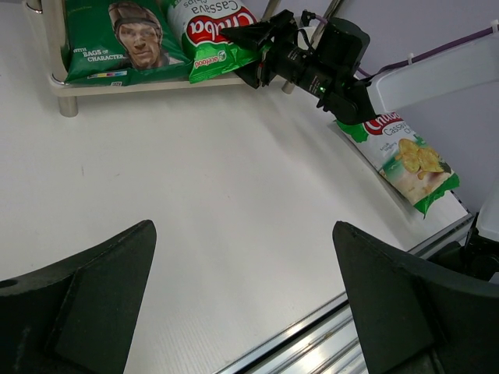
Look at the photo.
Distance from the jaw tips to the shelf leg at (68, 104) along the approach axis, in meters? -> 0.303 m
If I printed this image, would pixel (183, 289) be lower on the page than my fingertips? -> yes
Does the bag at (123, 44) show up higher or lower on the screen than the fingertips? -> higher
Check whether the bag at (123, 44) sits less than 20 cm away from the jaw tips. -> no
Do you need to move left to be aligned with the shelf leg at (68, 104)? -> yes
